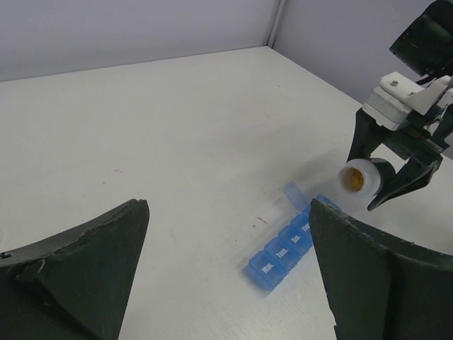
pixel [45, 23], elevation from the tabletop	8.2 cm.
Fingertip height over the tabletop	18.4 cm.
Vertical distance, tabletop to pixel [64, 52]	2.9 cm.
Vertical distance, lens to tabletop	30.1 cm.
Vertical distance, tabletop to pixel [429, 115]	20.1 cm.
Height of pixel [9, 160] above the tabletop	0.0 cm.
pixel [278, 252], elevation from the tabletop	2.5 cm.
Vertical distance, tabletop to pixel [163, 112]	0.0 cm.
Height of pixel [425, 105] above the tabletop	20.9 cm.
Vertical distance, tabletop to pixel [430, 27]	24.6 cm.
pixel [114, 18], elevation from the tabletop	8.6 cm.
